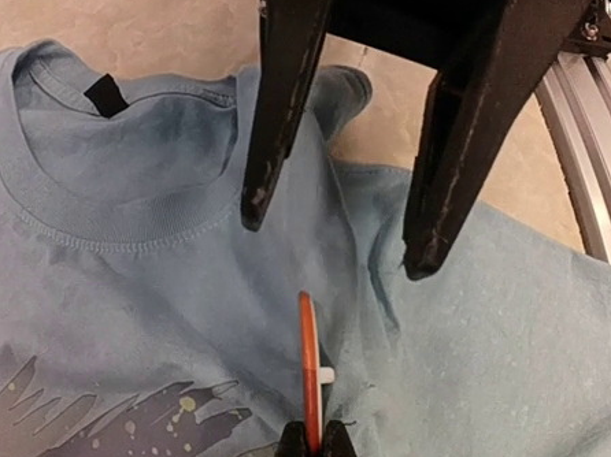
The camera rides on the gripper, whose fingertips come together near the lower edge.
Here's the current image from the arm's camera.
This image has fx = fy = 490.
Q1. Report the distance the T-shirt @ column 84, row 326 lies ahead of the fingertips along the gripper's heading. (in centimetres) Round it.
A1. approximately 6 cm

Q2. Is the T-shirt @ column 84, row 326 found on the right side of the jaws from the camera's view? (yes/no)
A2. no

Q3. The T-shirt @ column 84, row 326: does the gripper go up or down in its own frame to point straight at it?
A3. down

